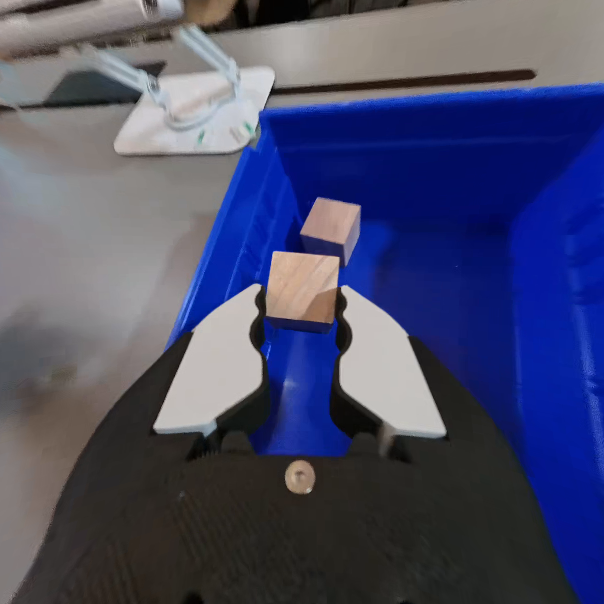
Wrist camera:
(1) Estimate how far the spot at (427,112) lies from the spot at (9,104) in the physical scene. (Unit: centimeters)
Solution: ~78.8 cm
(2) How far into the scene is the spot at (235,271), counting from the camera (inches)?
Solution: It's roughly 6.4 in from the lens.
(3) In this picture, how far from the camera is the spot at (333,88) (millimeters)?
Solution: It's roughly 332 mm from the lens.
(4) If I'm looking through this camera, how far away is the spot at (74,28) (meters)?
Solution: 0.215 m.
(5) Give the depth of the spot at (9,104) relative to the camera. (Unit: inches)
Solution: The camera is 19.7 in from the spot at (9,104).
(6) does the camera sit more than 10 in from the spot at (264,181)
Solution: no
